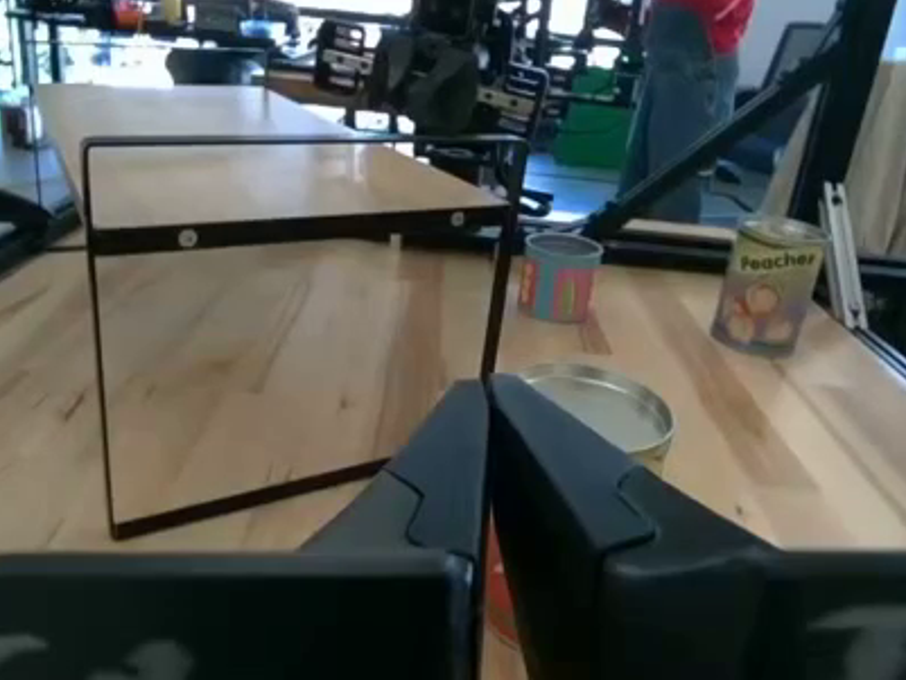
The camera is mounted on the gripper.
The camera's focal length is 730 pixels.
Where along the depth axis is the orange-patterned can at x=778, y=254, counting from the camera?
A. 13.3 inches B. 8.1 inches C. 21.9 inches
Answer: C
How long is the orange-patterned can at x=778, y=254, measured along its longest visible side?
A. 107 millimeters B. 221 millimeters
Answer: A
